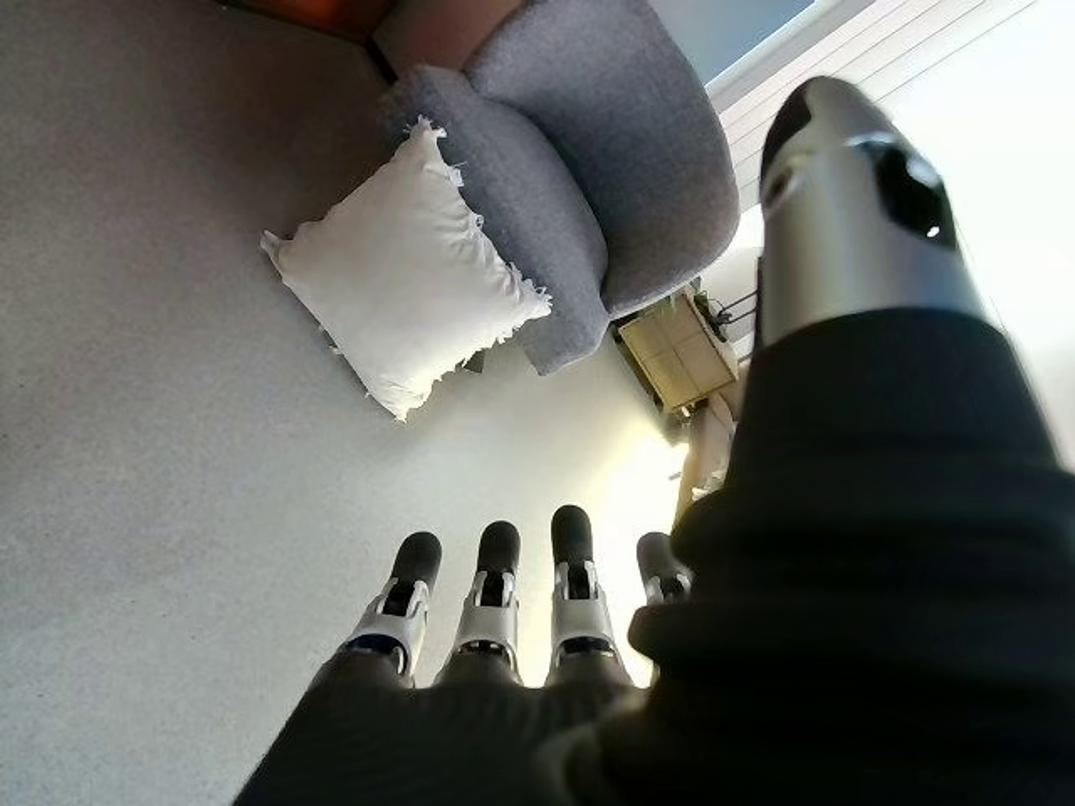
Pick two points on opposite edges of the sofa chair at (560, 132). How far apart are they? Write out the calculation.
True size: about 59.7 cm
Edge pixels: (497, 30), (662, 297)
Size in pixels = sqrt((662 - 497)^2 + (297 - 30)^2) = 314 px
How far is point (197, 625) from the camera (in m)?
0.616
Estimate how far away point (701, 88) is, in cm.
125.4
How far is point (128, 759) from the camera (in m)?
0.519
